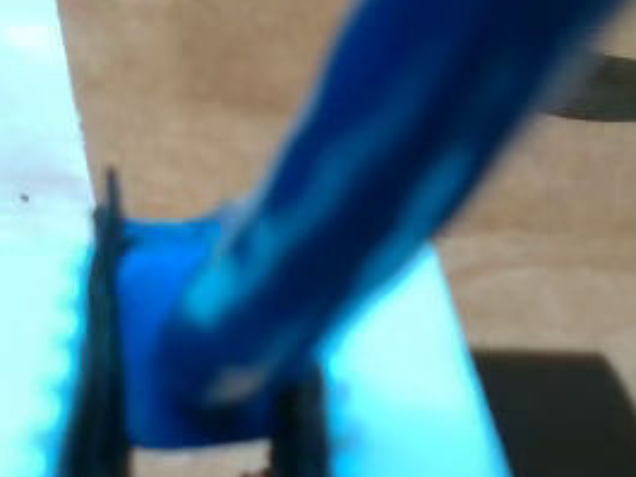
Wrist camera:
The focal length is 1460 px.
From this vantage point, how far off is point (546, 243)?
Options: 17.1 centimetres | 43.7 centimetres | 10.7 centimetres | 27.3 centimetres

27.3 centimetres

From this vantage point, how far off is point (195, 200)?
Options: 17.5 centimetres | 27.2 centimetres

27.2 centimetres

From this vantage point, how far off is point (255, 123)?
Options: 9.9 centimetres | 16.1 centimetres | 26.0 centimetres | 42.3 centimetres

26.0 centimetres

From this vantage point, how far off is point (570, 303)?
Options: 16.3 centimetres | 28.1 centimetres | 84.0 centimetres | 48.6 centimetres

28.1 centimetres

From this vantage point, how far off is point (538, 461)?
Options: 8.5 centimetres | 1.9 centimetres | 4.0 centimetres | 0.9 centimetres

8.5 centimetres

